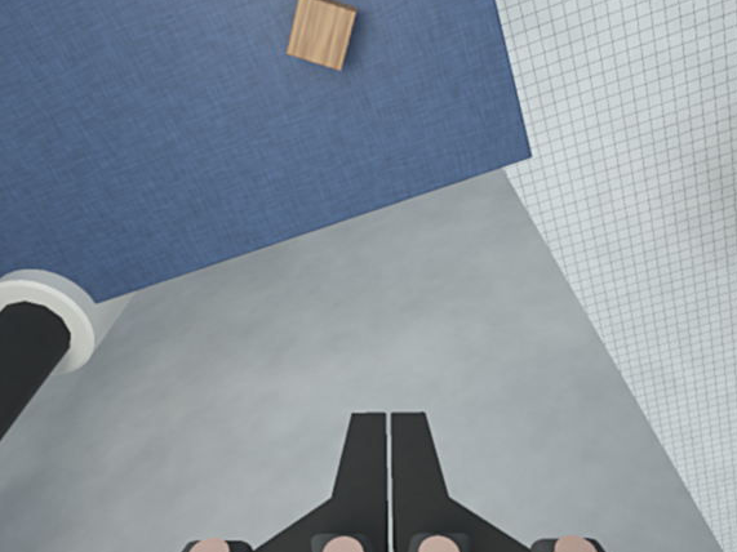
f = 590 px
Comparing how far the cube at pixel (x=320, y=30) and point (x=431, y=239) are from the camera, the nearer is the cube at pixel (x=320, y=30).
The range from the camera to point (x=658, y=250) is 1377 mm.
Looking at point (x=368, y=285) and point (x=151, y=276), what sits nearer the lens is point (x=151, y=276).
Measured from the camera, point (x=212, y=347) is 623 mm away.
